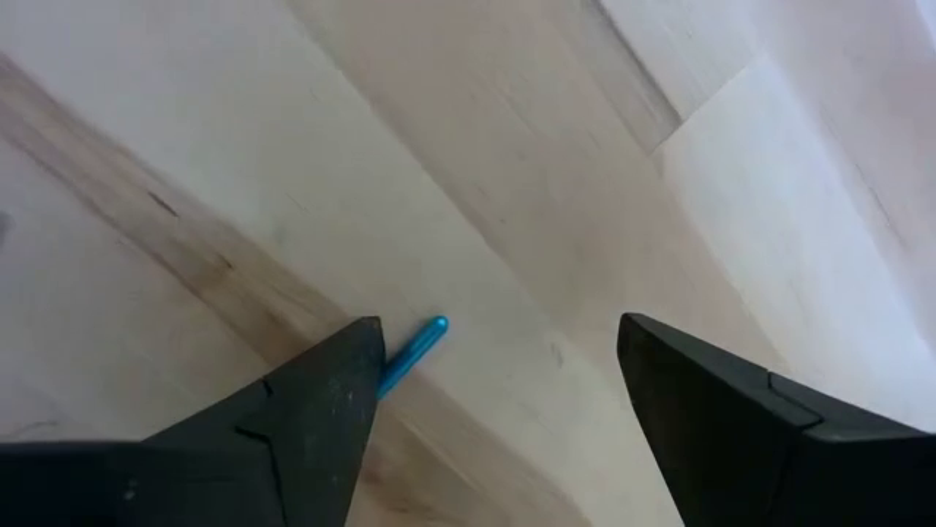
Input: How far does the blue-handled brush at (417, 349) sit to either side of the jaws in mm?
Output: Looks like 21 mm left.
